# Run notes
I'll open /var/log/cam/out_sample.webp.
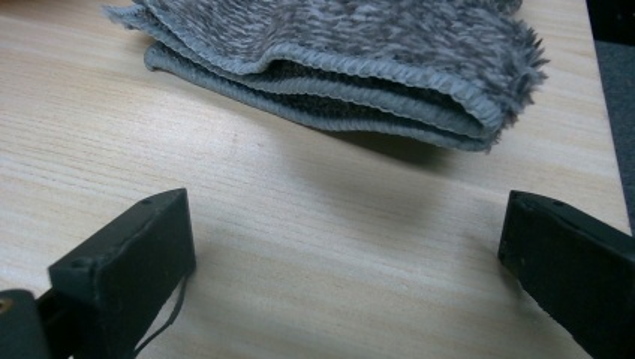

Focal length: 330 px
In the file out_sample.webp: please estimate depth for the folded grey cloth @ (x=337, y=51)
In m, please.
about 0.086 metres

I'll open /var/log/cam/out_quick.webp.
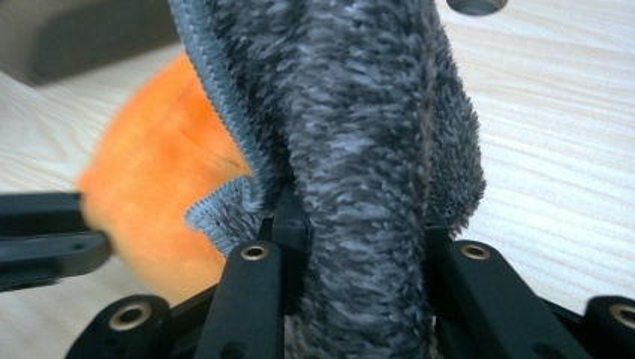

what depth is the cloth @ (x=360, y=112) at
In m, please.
about 0.067 metres

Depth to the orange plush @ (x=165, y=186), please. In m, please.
about 0.099 metres

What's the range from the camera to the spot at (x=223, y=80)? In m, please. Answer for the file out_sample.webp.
about 0.124 metres

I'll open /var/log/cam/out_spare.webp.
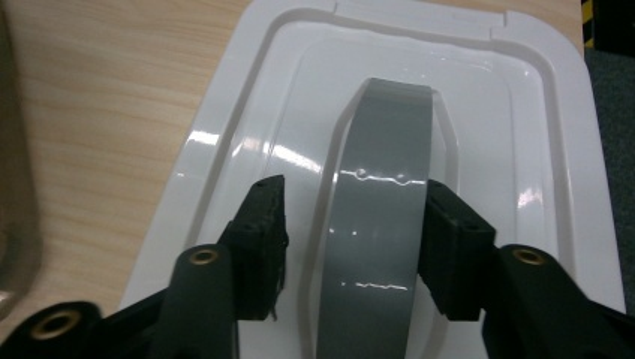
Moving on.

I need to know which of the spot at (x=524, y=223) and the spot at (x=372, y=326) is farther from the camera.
the spot at (x=524, y=223)

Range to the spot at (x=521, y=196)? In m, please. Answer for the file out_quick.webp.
about 0.195 metres

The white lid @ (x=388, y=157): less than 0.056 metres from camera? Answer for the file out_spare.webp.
nope

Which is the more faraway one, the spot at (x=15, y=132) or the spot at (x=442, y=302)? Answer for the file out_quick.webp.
the spot at (x=15, y=132)

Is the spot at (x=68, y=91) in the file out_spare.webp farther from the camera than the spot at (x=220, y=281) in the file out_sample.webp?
yep

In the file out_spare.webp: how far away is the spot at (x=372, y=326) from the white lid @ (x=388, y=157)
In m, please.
about 0.049 metres

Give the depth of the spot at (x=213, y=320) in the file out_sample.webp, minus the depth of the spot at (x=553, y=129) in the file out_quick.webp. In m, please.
-0.124 metres

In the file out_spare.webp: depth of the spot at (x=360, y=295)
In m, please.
about 0.091 metres

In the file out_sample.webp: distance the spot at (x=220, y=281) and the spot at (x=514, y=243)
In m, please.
about 0.079 metres

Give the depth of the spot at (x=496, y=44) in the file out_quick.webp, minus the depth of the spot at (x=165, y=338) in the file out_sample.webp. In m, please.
0.165 metres

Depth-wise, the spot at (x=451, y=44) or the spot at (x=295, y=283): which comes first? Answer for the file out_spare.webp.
the spot at (x=295, y=283)

